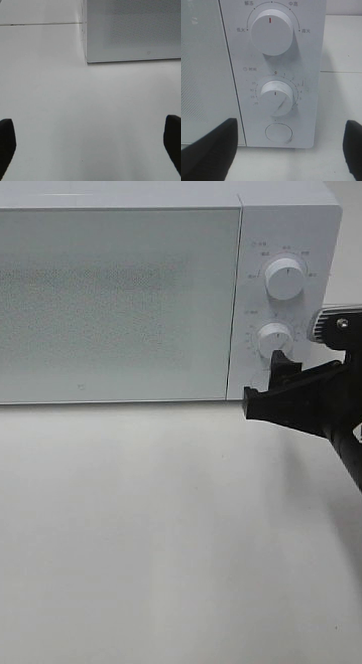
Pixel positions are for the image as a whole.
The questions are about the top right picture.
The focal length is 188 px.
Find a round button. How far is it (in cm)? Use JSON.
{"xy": [279, 133], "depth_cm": 24.7}
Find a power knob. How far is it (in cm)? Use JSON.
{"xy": [271, 32], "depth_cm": 16.0}
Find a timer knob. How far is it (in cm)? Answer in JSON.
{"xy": [276, 97], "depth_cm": 19.6}
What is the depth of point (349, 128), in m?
0.122
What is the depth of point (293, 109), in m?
0.225
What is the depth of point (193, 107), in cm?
22.9
